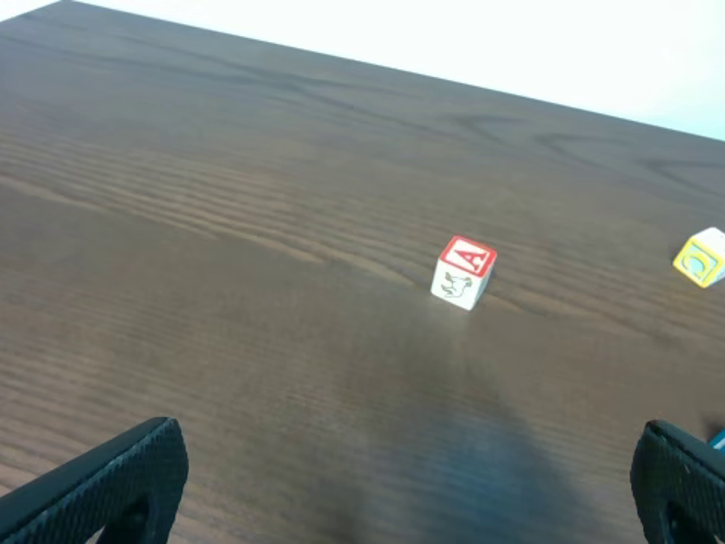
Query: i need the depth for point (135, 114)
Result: Approx. 45.3 centimetres
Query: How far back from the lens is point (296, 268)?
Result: Approx. 32.7 centimetres
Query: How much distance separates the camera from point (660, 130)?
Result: Approx. 53.4 centimetres
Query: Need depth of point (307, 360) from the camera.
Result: Approx. 27.6 centimetres
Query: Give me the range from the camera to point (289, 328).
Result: Approx. 29.1 centimetres
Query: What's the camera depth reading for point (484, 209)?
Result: Approx. 39.3 centimetres
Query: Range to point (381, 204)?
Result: Approx. 38.5 centimetres
